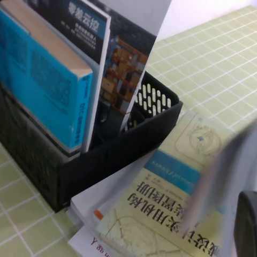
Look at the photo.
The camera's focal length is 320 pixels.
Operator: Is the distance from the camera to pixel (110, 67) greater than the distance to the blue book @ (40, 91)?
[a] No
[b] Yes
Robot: [b]
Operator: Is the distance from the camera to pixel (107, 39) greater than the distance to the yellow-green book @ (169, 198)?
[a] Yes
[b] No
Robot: [b]
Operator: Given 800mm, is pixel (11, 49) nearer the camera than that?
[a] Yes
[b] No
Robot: [a]
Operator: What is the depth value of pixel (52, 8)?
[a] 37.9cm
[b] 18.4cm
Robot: [a]
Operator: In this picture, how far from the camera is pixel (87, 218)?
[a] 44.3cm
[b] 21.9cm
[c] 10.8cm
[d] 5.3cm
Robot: [a]
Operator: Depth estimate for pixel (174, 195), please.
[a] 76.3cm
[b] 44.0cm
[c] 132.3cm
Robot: [b]
